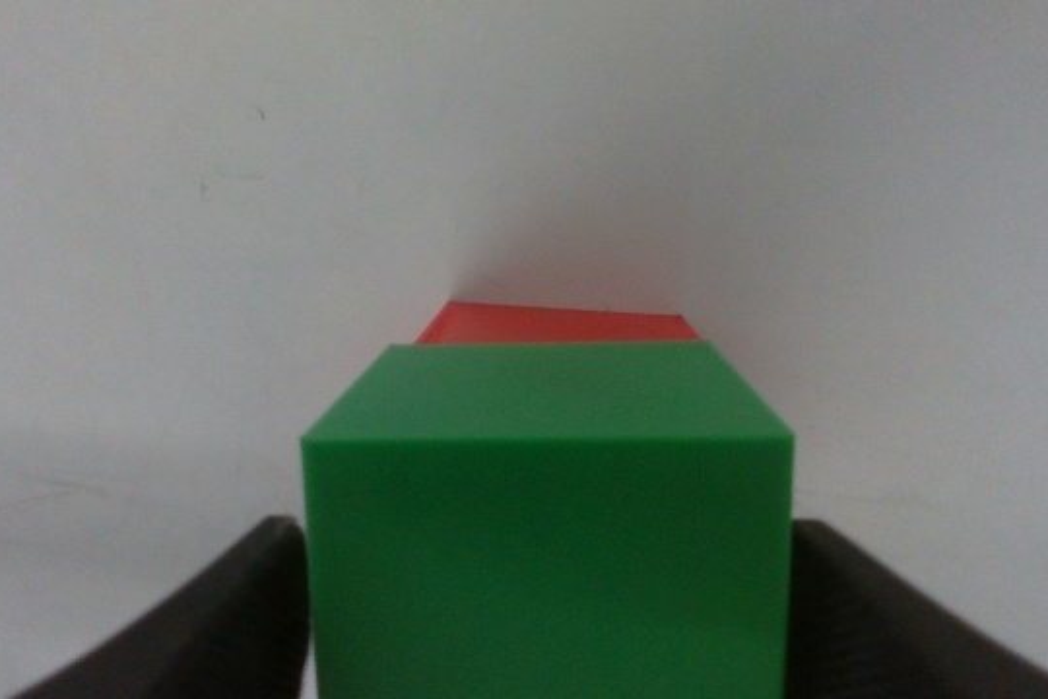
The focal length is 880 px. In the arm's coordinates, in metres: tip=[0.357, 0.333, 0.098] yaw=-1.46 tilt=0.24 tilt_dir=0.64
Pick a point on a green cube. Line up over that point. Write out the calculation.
Green cube: at (548, 534)
Going straight down, the gripper lands at: (537, 582)
Offset right in the picture ≈ 0.002 m
Offset up in the picture ≈ 0.015 m
Picture right, in the arm's axes = (cos(yaw), sin(yaw)) = (cos(-1.46), sin(-1.46)) = (0.111, -0.994)
Picture up, in the arm's axes = (-sin(yaw), cos(yaw)) = (0.994, 0.111)
Move = offset right × picture right + offset up × picture up = 0.002 × (0.111, -0.994) + 0.015 × (0.994, 0.111) = (0.015, 0.000) m
New position = tip + move = (0.357, 0.333) + (0.015, 0.000) = (0.372, 0.333) m
Length of the move = √(0.015² + 0.000²) = 0.015 m
Lined up before the move (within 0.02 m)? 0.015 < 0.02, so yes
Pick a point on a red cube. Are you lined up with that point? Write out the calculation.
Red cube: at (557, 325)
Going straight down, the gripper lands at: (537, 582)
Offset right in the picture ≈ -0.001 m
Offset up in the picture ≈ 0.027 m
Picture right, in the arm's axes = (cos(yaw), sin(yaw)) = (cos(-1.46), sin(-1.46)) = (0.111, -0.994)
Picture up, in the arm's axes = (-sin(yaw), cos(yaw)) = (0.994, 0.111)
Move = offset right × picture right + offset up × picture up = -0.001 × (0.111, -0.994) + 0.027 × (0.994, 0.111) = (0.027, 0.004) m
New position = tip + move = (0.357, 0.333) + (0.027, 0.004) = (0.384, 0.337) m
Length of the move = √(0.027² + 0.004²) = 0.027 m
Lined up (within 0.02 m)? 0.027 ≥ 0.02, so no
